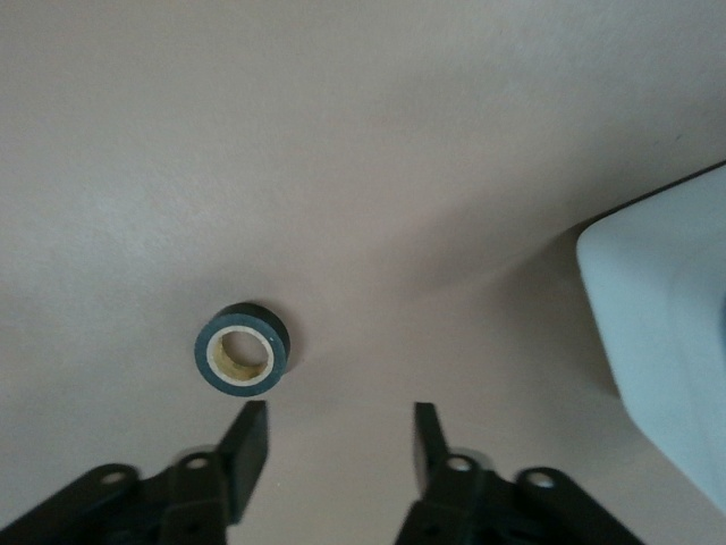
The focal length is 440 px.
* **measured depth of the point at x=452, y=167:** 0.240 metres.
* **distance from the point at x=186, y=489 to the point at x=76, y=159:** 0.208 metres.
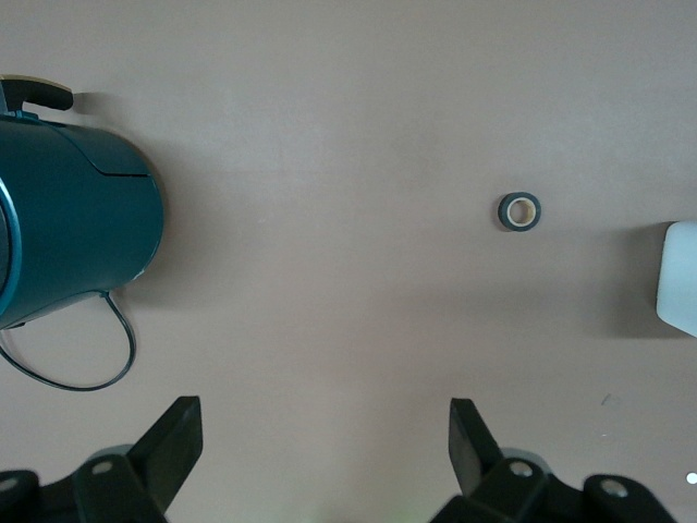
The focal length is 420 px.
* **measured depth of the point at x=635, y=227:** 0.575 metres.
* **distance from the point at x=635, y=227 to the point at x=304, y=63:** 0.502 metres.
